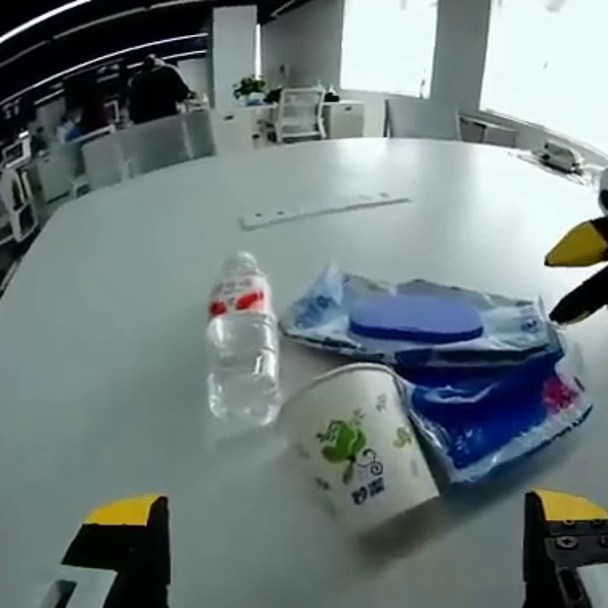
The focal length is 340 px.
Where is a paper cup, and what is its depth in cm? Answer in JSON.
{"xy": [353, 458], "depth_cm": 15.8}
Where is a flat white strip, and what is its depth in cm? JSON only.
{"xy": [313, 211], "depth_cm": 49.5}
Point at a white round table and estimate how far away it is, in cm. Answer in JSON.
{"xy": [146, 291], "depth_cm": 33.9}
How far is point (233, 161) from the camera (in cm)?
76.2
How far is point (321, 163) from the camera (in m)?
0.725
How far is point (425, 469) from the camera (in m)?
0.164
